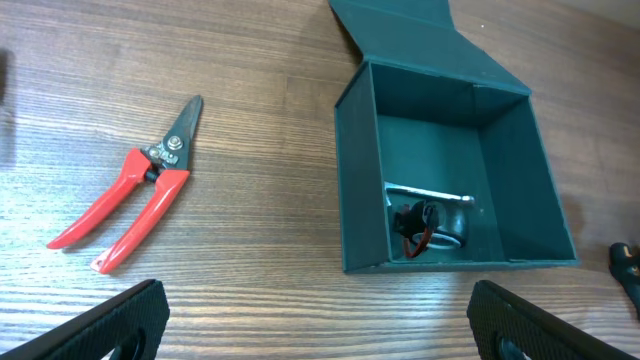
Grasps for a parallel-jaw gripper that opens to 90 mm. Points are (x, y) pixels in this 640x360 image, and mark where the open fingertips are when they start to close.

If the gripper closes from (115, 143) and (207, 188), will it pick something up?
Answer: Yes

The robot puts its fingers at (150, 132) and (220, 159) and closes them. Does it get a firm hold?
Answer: No

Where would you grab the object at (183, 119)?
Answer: [[118, 151], [194, 195]]

